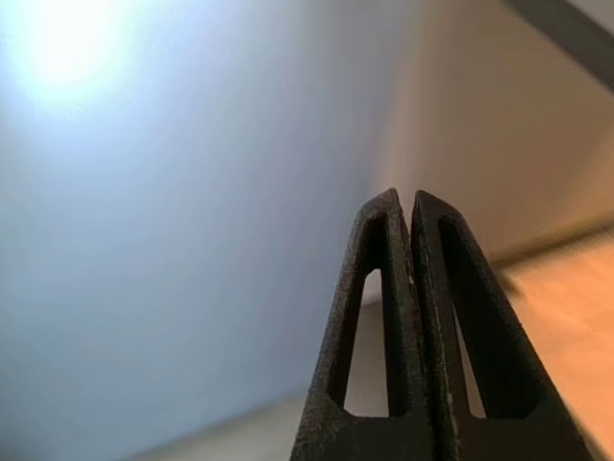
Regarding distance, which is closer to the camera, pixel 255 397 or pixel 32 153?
pixel 32 153

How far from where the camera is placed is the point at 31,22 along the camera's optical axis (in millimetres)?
532

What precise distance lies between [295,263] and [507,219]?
0.467 m

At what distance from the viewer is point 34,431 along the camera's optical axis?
0.879 meters

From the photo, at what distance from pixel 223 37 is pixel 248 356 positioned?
1.666 ft

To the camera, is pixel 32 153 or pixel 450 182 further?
pixel 450 182

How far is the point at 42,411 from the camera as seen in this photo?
0.857 m

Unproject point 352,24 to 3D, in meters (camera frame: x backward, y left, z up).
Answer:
(-0.659, -0.045, 0.203)

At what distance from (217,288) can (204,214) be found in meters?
0.129

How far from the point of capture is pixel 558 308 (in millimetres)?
1353

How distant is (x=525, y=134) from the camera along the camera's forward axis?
990 mm

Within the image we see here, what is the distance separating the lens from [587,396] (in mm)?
1217

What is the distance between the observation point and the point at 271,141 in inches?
28.14

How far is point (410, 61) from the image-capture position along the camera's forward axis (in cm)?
72.9

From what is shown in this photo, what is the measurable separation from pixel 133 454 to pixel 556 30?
866 millimetres

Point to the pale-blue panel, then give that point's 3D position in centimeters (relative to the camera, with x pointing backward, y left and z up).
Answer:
[26,171], at (-61.6, 25.1, 5.3)

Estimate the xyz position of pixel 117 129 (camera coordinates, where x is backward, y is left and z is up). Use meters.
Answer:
(-0.628, 0.174, 0.093)
